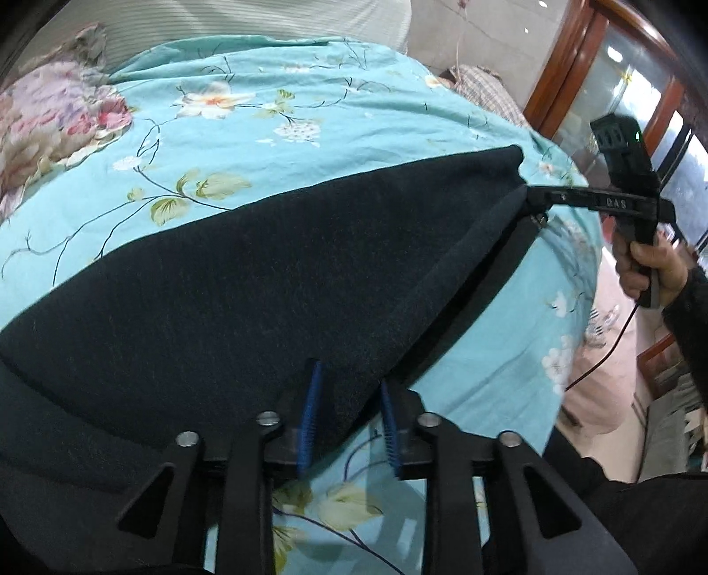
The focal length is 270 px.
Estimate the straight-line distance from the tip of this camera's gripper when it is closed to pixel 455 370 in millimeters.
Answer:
65

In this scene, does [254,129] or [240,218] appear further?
[254,129]

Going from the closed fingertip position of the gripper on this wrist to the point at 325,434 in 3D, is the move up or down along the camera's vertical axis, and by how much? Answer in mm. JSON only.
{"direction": "down", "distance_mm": 23}

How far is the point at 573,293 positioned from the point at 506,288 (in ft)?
0.333

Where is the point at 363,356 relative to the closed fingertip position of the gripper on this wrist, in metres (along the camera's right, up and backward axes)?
(0.007, 0.009, 0.013)

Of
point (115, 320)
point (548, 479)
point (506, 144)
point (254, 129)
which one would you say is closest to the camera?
point (548, 479)

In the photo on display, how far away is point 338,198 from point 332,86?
32.2cm

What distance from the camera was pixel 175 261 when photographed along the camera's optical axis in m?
0.111

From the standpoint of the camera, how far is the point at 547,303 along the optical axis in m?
0.187

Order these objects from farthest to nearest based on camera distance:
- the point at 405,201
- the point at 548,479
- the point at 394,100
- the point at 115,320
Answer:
1. the point at 394,100
2. the point at 405,201
3. the point at 115,320
4. the point at 548,479

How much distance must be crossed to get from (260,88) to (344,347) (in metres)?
0.389

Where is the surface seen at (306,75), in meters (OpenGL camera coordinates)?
(-0.065, 0.344, -0.315)

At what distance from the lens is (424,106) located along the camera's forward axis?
0.345 meters

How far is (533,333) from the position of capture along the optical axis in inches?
6.67

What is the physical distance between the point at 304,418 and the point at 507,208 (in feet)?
0.724

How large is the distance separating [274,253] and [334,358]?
0.189ft

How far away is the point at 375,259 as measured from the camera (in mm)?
146

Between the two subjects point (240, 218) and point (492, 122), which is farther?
point (492, 122)

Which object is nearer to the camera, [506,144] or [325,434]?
[325,434]

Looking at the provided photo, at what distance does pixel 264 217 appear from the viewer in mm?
131

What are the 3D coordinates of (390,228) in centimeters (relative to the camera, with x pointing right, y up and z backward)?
(2.4, 4.0, -15.5)

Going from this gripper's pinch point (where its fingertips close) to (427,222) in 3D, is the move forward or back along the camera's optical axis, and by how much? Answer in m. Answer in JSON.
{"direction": "forward", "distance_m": 0.037}

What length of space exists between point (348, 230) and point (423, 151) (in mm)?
192

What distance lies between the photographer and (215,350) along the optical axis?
10.7cm

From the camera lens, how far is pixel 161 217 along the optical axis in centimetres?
16.1

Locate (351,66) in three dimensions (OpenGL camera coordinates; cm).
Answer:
(0.7, 52.5, -45.4)

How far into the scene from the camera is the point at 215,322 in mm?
111
